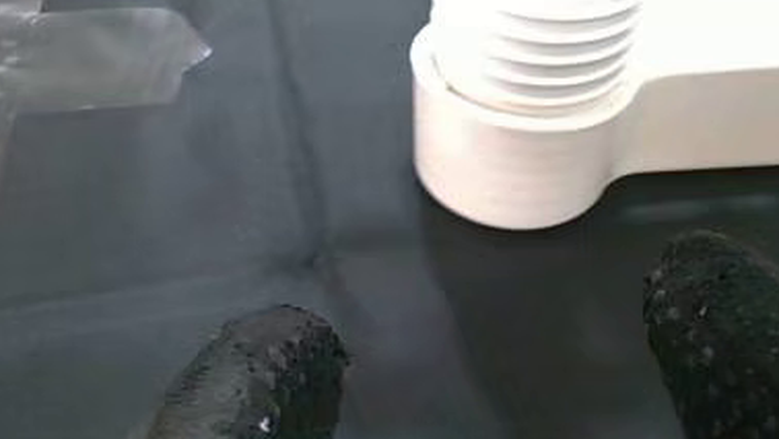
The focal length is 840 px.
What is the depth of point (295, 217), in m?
0.233
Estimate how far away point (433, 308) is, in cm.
21.4
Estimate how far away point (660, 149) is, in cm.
24.2
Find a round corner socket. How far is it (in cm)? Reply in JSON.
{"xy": [507, 170], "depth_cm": 21.5}
